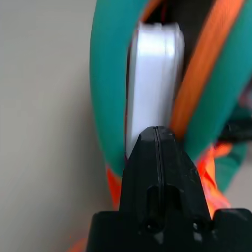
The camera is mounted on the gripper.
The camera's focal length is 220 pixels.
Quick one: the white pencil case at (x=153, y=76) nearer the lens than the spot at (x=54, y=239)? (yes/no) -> Yes.
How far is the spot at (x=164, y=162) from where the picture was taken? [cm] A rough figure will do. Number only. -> 8
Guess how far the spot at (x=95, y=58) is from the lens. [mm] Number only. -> 112
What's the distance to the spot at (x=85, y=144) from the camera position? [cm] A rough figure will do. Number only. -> 30
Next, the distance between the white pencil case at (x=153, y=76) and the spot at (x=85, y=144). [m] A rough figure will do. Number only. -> 0.20
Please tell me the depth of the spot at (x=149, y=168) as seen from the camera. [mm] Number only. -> 83
